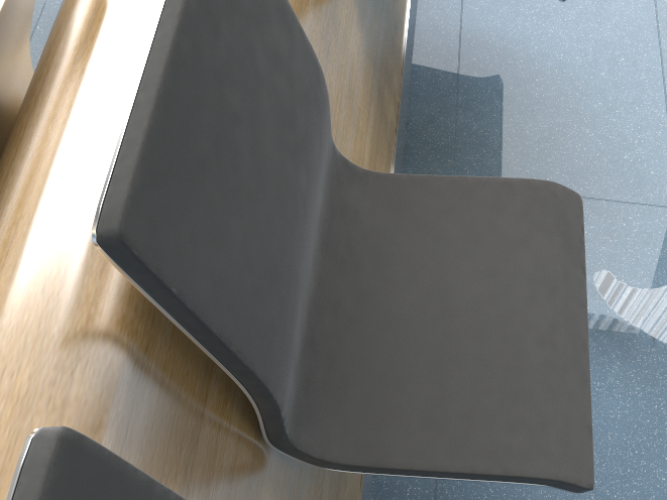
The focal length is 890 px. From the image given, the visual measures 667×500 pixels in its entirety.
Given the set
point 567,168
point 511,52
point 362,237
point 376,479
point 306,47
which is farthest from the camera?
point 511,52

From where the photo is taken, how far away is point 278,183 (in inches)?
42.2

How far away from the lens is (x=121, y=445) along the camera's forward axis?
85 centimetres

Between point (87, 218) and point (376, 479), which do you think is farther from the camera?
point (376, 479)

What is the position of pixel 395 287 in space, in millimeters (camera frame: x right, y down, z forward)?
(92, 56, 1329)

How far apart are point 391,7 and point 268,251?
1089 mm

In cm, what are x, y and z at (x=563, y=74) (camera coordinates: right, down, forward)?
(54, -42, 209)

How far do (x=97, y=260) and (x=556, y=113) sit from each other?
140 centimetres

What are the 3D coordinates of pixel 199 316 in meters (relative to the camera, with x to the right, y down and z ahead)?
(-0.13, 0.06, 0.87)

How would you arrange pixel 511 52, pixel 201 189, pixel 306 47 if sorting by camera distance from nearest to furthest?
pixel 201 189
pixel 306 47
pixel 511 52

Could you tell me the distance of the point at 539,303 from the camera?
1290 mm

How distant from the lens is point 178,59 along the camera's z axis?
2.90 feet

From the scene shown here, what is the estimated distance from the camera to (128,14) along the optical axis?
105 centimetres

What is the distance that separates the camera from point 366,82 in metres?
1.73

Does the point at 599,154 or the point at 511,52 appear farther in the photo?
the point at 511,52

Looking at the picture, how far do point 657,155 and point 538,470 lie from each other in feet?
3.47

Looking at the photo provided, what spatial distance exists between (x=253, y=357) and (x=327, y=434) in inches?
10.9

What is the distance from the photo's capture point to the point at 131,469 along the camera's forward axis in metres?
0.74

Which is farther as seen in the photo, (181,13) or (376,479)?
(376,479)

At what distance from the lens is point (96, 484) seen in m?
0.70

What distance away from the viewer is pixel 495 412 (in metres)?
1.21

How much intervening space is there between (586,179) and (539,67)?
0.34 metres

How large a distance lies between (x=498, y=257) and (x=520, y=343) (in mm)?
146
